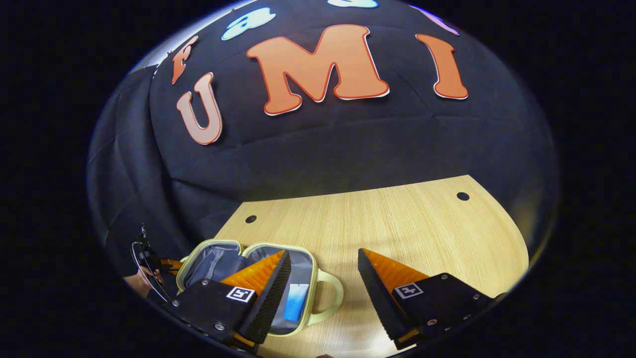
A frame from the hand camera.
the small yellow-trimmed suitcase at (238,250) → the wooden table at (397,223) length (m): 0.473
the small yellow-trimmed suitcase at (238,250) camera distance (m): 0.377
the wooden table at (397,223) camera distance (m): 0.417
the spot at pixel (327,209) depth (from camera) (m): 0.552
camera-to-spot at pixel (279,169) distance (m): 0.543
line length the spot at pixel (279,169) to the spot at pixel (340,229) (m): 0.305
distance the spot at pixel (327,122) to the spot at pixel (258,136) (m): 0.223
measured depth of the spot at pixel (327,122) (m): 0.409
